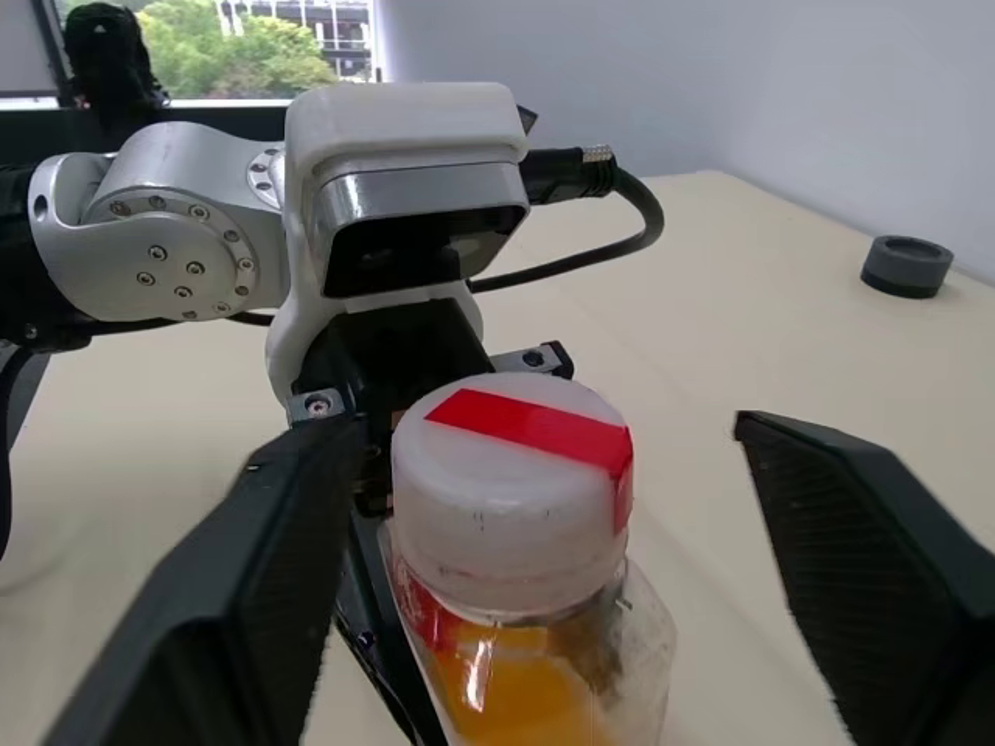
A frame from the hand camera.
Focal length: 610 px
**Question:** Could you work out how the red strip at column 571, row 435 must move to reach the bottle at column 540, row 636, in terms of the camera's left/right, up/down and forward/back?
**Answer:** 5 millimeters to the left / 32 millimeters down / 1 millimeter back

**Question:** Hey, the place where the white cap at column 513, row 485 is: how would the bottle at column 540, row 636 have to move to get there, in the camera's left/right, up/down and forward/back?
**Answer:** 5 millimeters to the left / 25 millimeters up / 8 millimeters back

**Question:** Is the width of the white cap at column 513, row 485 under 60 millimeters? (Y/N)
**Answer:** Y

